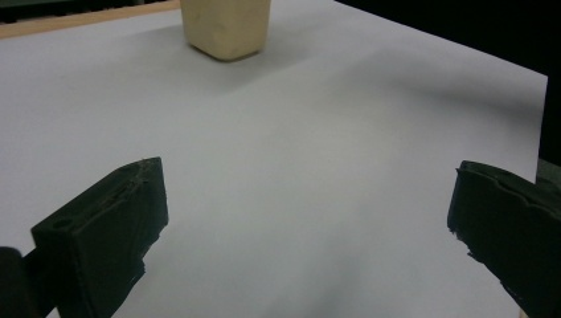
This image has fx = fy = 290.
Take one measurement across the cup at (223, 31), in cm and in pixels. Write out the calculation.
True size ≈ 9.6 cm
Edge pixels: (184, 31), (266, 31)
Size in the image = 266 - 184 = 82 px
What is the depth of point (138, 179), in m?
0.07
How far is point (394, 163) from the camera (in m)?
0.25
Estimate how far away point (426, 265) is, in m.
0.18
